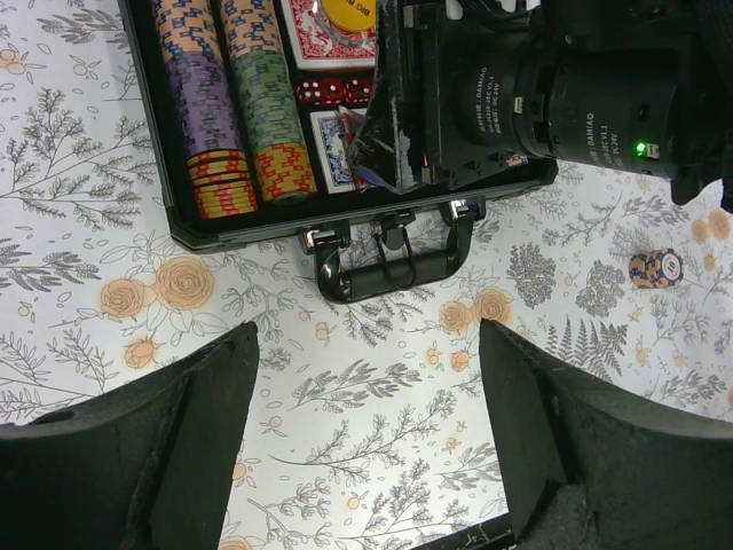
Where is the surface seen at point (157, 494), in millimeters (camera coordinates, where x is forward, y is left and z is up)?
(80, 39, -39)

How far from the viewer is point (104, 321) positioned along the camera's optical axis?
11.77 inches

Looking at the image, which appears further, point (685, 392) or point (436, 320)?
point (685, 392)

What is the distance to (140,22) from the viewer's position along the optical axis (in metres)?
0.297

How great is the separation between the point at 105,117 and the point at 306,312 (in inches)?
7.83

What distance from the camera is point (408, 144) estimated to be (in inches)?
9.72

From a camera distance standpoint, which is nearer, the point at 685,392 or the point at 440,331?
the point at 440,331

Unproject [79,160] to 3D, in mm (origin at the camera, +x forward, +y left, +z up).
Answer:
(304, 201, 79)

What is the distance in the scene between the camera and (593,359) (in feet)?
1.477

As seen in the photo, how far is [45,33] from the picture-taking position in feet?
1.004

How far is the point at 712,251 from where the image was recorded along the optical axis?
538 mm

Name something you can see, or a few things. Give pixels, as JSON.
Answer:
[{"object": "yellow button", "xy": [347, 12]}]

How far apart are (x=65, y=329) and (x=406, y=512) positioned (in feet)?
0.933

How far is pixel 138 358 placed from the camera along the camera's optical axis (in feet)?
0.996

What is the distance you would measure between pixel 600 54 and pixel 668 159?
1.89 inches

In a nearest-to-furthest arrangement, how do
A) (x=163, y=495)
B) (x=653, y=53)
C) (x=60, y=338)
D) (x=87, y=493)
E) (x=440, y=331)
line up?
(x=87, y=493), (x=163, y=495), (x=653, y=53), (x=60, y=338), (x=440, y=331)

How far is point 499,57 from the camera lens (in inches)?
8.02

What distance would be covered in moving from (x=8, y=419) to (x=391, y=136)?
11.47 inches
